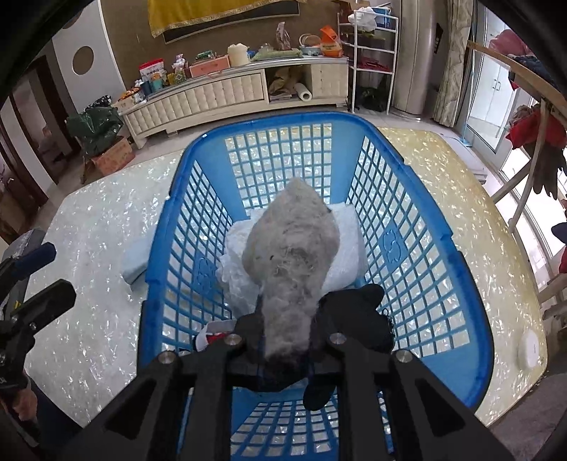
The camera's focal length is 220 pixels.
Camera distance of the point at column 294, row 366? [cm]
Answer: 6.8
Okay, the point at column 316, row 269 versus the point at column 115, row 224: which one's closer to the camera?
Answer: point at column 316, row 269
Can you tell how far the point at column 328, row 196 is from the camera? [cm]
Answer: 25.7
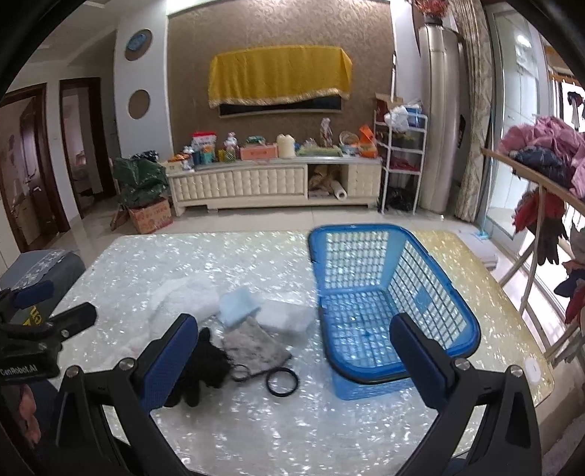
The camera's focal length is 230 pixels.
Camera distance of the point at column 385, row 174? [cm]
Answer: 154.9
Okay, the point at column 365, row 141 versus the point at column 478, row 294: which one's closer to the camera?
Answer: point at column 478, row 294
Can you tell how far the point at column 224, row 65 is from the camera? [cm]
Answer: 139.5
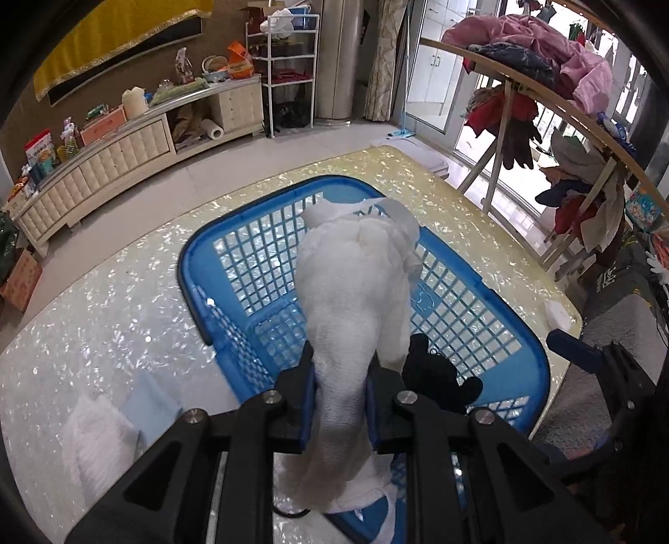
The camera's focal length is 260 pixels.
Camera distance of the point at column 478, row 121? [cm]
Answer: 50.7
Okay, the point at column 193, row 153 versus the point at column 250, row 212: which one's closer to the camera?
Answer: point at column 250, row 212
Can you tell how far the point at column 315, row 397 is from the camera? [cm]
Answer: 8.8
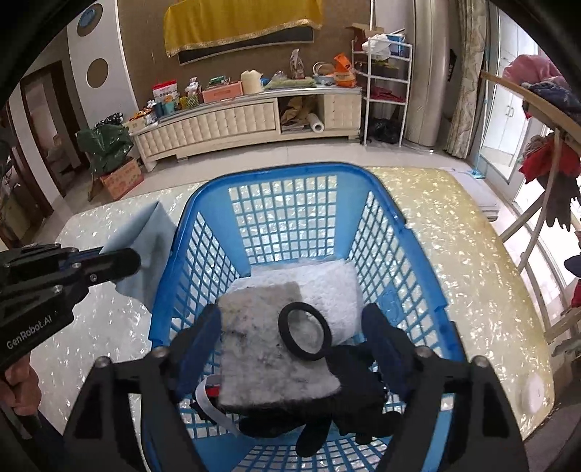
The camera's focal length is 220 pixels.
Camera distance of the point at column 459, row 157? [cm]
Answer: 127.1
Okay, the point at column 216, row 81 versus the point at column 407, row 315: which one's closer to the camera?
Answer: point at column 407, row 315
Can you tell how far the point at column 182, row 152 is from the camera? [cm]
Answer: 139.5
